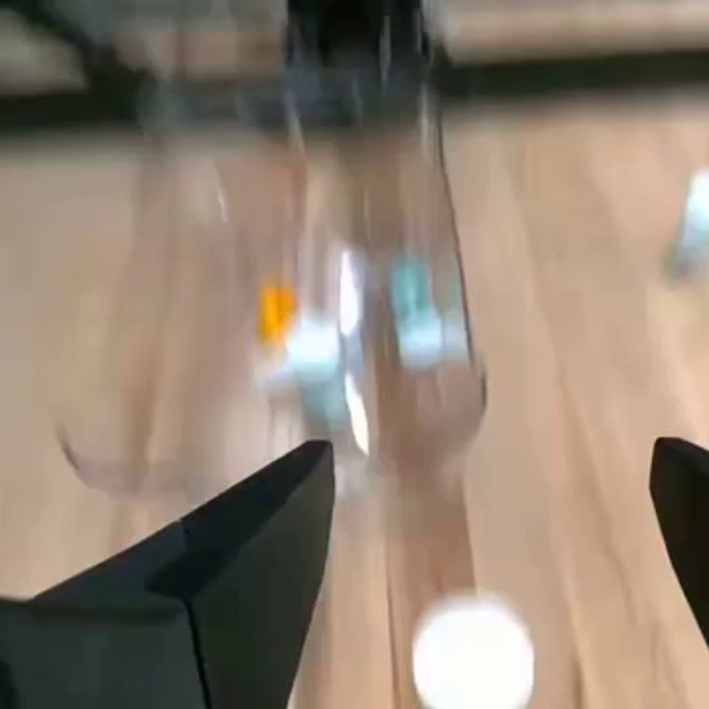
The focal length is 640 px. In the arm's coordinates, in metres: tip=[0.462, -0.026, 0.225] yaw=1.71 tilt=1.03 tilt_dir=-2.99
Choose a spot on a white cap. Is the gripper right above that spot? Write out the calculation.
White cap: pixel (473, 643)
Going straight down, the gripper lands at: (475, 677)
Error right in the image ~ 0.000 m
Error up in the image ~ 0.013 m
Image right, in the arm's axes = (cos(yaw), sin(yaw)) = (cos(1.71), sin(1.71)) = (-0.139, 0.990)
Image up, in the arm's axes = (-sin(yaw), cos(yaw)) = (-0.990, -0.139)
Move = error right * image right + error up * image up = 0.000 * (-0.139, 0.990) + 0.013 * (-0.990, -0.139) = (-0.013, -0.002) m
Target = tip + move = (0.462, -0.026) + (-0.013, -0.002) = (0.449, -0.028) m
Distance to move = sqrt((-0.013)**2 + (-0.002)**2) = 0.013 m
Lined up (within 0.02 m)? 0.013 < 0.02, so yes
